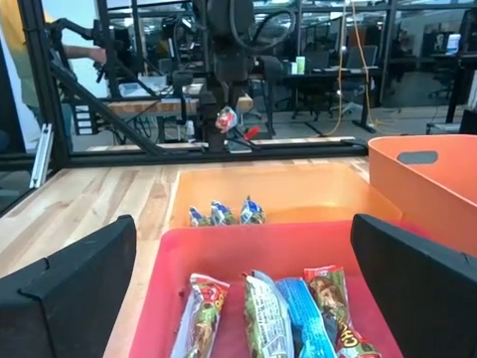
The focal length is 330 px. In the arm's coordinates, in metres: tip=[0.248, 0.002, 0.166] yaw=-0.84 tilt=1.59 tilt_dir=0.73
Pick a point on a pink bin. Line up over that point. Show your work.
Pink bin: at (235, 244)
Spot straight below the gripper: below the picture
Error right in the picture ≈ -0.008 m
Error up in the picture ≈ 0.192 m
Picture right, in the arm's axes = (cos(yaw), sin(yaw)) = (cos(-0.84), sin(-0.84)) = (0.667, -0.745)
Picture up, in the arm's axes = (-sin(yaw), cos(yaw)) = (0.745, 0.667)
Move = error right * picture right + error up * picture up = -0.008 * (0.667, -0.745) + 0.192 * (0.745, 0.667) = (0.138, 0.134) m
Target = tip + move = (0.248, 0.002) + (0.138, 0.134) = (0.386, 0.136) m
Length of the move = sqrt(0.138^2 + 0.134^2) = 0.192 m
Lined up already (within 0.02 m)? 0.192 >= 0.02, so no
